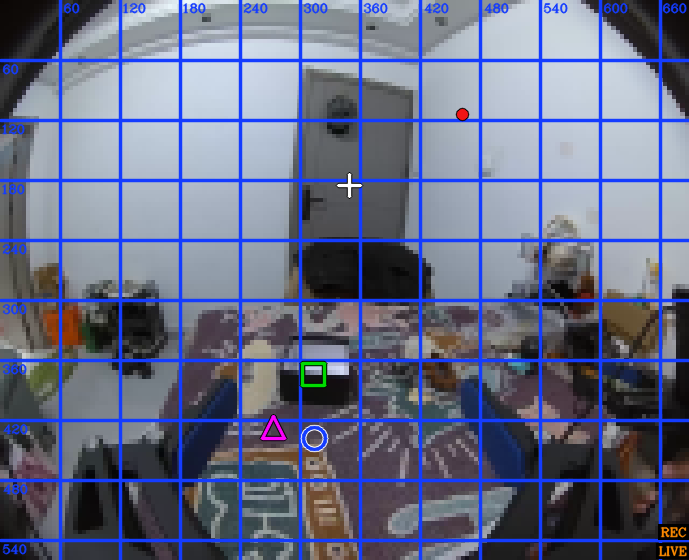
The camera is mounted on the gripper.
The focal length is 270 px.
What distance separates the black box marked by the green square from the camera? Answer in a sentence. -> The camera depth at the black box marked by the green square is 14.3 inches.
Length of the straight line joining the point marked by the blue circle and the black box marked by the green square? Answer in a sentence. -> Measured in 3D, the distance from the point marked by the blue circle to the black box marked by the green square is 3.7 inches.
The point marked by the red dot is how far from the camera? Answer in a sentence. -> The depth of the point marked by the red dot is 46.7 inches.
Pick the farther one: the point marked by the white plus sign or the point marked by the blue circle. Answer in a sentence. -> Of the point marked by the white plus sign and the point marked by the blue circle, the more remote from the camera is the point marked by the white plus sign.
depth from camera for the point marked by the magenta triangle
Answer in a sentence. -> The camera depth at the point marked by the magenta triangle is 12.9 inches.
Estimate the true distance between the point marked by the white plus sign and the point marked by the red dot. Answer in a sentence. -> The segment joining the point marked by the white plus sign and the point marked by the red dot has a length of 37.3 inches.
